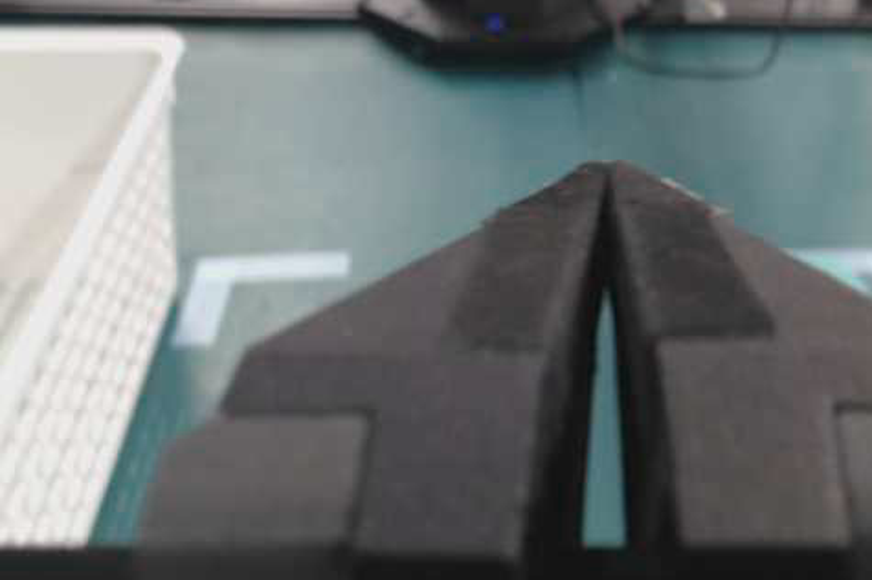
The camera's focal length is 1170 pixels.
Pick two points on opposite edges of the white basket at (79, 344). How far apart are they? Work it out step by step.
True size ~ 21.0 cm
Edges: (90, 32), (90, 529)
Apparent size = 529 - 32 = 497 px
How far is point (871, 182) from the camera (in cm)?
66.2
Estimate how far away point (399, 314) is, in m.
0.091
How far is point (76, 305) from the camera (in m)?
0.396
